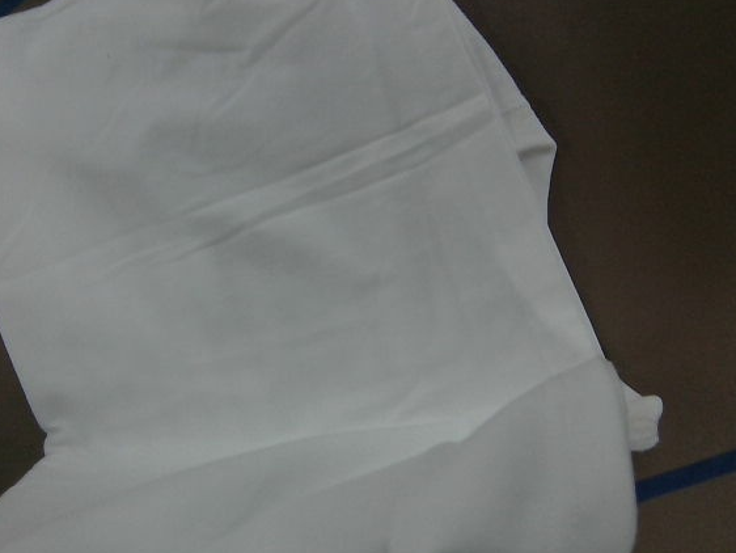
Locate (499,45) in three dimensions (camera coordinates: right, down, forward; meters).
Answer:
(0.063, -0.112, 0.294)

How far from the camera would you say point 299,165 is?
31.7cm

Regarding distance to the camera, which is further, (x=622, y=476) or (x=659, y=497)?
(x=659, y=497)

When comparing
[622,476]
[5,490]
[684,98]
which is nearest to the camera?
[622,476]

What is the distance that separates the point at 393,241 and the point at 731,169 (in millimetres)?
158

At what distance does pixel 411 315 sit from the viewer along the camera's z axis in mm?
312

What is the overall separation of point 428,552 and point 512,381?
15.3 centimetres

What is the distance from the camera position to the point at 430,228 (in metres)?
0.31

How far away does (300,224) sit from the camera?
0.32 meters

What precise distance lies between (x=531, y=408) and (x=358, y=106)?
0.17 m

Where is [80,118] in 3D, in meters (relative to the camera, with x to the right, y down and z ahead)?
(-0.165, -0.090, 0.342)

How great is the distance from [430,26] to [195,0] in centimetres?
12.7

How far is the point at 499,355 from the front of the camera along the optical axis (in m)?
0.30

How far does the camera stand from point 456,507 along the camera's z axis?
17.4 centimetres

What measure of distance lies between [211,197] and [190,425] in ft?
0.43

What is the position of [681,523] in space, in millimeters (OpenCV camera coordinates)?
(152, 120, 299)

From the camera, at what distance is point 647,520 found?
0.990 ft

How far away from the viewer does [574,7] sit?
28.6 cm

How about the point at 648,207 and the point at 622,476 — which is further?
the point at 648,207

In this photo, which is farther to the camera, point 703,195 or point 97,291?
point 97,291

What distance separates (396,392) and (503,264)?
0.283ft

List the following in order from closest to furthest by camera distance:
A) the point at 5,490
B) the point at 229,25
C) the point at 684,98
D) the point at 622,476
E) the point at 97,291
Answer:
the point at 622,476, the point at 684,98, the point at 229,25, the point at 97,291, the point at 5,490

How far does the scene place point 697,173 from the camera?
0.922 feet
